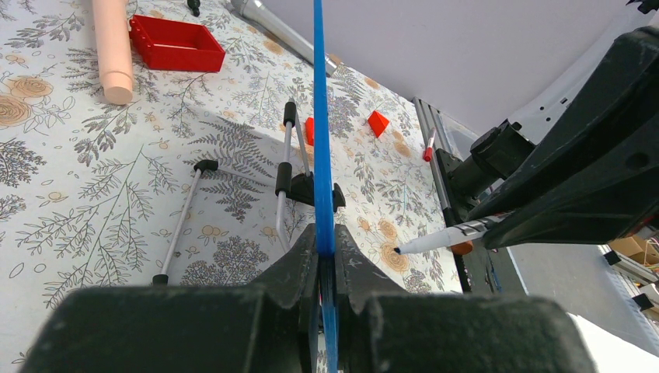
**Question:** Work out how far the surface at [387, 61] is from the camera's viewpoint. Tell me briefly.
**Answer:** 77.5cm from the camera.

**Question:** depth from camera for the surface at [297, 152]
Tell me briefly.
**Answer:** It's roughly 45.0cm from the lens.

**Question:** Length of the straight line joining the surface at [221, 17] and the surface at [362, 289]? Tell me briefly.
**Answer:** Around 64.5cm.

